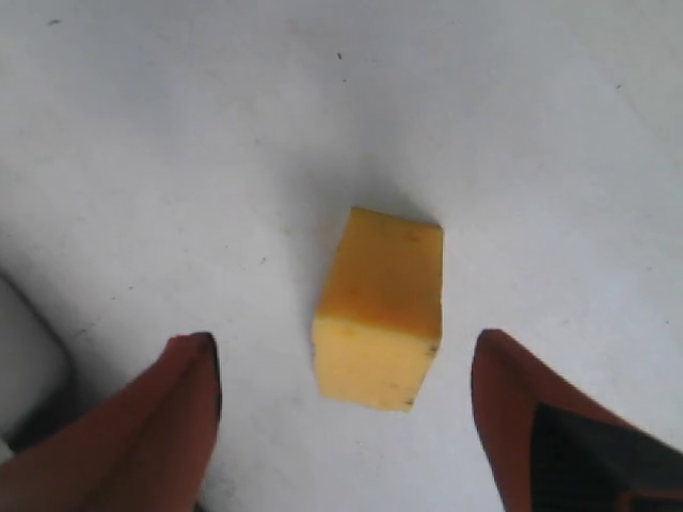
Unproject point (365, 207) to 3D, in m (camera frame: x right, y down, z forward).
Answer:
(0.008, -0.008, 0.173)

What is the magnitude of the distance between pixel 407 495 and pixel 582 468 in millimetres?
141

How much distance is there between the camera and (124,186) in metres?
0.184

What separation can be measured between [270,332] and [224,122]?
0.245 feet

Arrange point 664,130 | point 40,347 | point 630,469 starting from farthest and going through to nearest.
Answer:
point 40,347 → point 664,130 → point 630,469

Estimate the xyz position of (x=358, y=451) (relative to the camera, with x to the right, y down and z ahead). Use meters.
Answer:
(0.006, 0.081, 0.195)

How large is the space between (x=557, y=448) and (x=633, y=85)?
0.117 metres

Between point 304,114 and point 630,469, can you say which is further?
point 304,114

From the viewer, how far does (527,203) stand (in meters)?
0.165

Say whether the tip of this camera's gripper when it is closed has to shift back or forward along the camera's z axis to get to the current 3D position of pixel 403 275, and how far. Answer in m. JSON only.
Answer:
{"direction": "forward", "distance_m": 0.025}

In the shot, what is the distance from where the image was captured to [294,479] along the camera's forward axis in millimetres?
202

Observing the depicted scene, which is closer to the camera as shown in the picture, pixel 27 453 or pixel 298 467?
pixel 27 453

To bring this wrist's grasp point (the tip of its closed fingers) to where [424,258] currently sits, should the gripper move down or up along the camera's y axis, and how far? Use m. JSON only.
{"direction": "up", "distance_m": 0.024}

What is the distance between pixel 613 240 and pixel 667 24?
6.3 centimetres

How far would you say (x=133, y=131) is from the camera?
0.179 meters

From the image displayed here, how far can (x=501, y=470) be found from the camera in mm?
103

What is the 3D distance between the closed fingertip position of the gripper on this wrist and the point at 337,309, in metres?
0.018

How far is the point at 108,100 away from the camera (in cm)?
17.8

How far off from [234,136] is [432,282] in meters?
0.081

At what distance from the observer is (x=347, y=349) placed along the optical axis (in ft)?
0.450

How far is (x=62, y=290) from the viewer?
19.6 centimetres

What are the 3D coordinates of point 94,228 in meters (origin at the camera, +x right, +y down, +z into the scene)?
(-0.088, -0.001, 0.190)

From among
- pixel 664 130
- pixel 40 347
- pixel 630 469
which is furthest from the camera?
pixel 40 347

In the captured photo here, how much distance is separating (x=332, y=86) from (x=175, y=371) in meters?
0.104

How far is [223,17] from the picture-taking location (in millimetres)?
166

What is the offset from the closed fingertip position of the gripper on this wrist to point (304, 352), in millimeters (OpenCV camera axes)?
(-14, 11, 69)

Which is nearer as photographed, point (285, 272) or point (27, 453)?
point (27, 453)
